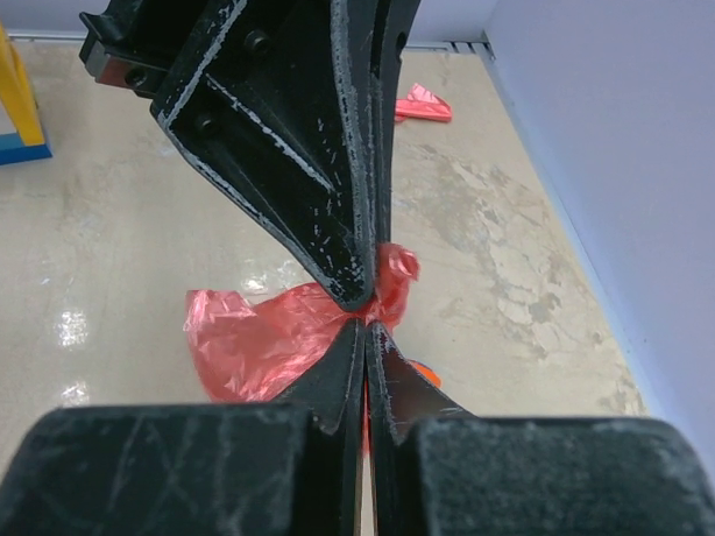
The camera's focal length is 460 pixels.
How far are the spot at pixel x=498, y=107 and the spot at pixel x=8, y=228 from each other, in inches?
23.3 in
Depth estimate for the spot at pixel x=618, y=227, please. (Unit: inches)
21.2 in
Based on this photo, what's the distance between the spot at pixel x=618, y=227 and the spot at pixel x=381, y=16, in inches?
20.1 in
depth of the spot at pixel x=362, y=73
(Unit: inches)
4.9 in
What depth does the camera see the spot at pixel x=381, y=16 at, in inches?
5.2 in
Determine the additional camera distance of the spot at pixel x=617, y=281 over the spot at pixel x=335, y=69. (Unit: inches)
16.7 in
